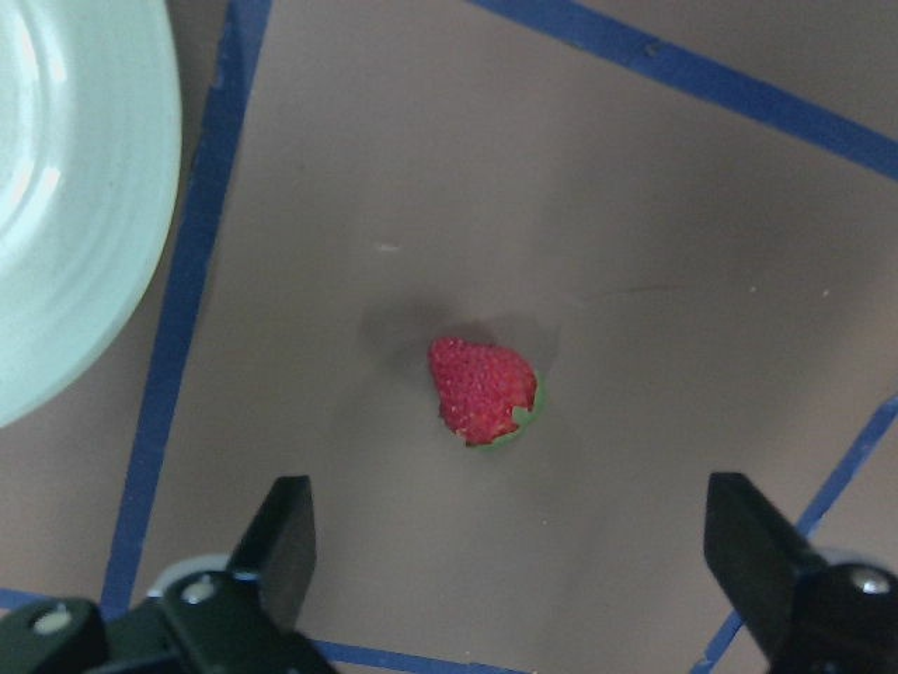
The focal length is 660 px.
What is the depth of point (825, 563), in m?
0.109
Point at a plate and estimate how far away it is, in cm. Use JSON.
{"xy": [89, 66], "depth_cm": 15.2}
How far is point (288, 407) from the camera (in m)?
0.207
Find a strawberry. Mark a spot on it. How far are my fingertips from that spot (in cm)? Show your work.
Where the fingertips would meet: pixel (507, 494), depth ~ 15.9 cm
Strawberry: pixel (487, 386), depth ~ 19.4 cm
Ahead = object depth - fingertip depth = 19.4 - 15.9 = 3.5 cm
Right of the fingertips ~ -0.3 cm
Down from the fingertips ~ -2.3 cm
Straight-line distance = sqrt(ahead**2 + right**2 + down**2) = sqrt(3.5**2 + (-0.3)**2 + (-2.3)**2) = 4.2 cm
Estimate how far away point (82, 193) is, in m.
0.163
